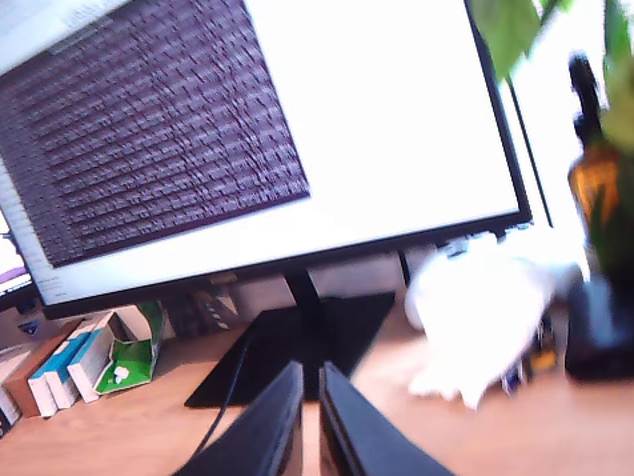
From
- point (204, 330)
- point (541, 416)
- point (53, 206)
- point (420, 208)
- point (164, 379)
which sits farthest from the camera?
point (204, 330)

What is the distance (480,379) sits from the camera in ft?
1.496

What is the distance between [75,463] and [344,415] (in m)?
0.587

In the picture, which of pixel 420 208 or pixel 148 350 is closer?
pixel 420 208

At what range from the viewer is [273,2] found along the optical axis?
45.4 cm

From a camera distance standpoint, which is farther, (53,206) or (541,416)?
(53,206)

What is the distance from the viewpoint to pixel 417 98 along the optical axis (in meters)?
0.431

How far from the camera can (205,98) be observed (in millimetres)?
507

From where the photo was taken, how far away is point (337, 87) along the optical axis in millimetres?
454

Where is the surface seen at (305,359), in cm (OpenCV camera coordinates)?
(-1.1, 12.1, 60.2)

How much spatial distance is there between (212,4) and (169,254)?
0.235 metres

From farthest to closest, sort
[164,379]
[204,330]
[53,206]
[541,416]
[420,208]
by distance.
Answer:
[204,330] → [164,379] → [53,206] → [420,208] → [541,416]

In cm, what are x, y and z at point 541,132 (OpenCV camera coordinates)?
(20.2, -9.5, 55.6)

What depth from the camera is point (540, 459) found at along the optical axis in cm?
38.4

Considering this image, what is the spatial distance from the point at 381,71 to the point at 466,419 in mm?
259

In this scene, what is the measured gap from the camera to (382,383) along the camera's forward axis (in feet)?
1.721

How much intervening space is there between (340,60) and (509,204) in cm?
15.9

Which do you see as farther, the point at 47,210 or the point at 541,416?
the point at 47,210

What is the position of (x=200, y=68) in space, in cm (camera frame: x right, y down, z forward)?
(-9.6, -14.0, 50.1)

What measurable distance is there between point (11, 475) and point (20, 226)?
266 mm

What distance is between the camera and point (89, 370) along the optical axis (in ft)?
2.379

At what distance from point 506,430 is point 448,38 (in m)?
0.269

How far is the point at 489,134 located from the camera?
1.375ft
